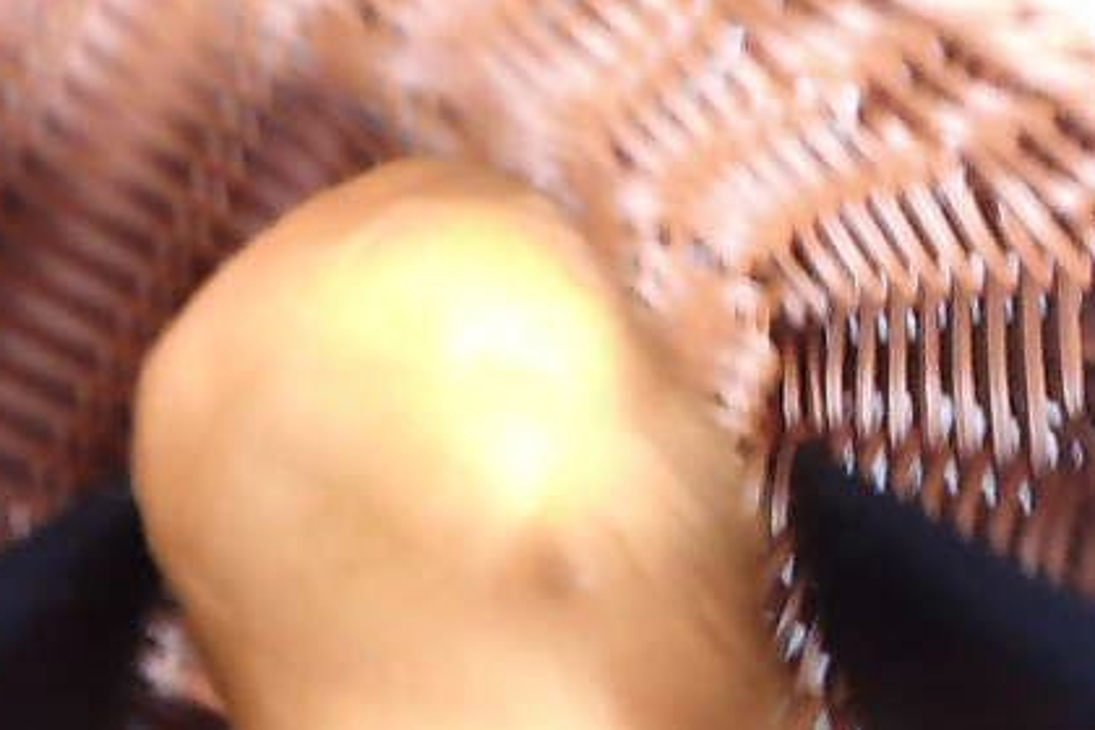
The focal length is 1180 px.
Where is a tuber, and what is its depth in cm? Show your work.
Pixel: (465, 509)
Edges: (179, 600), (748, 481)
Apparent size = √((748 - 179)² + (600 - 481)²) = 581 px
Actual size ≈ 5.1 cm
Distance = focal length · actual size / apparent size = 1180 · 5.1 / 581 = 10.4 cm
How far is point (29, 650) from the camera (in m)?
0.100
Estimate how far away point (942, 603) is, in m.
0.100
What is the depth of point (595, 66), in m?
0.203
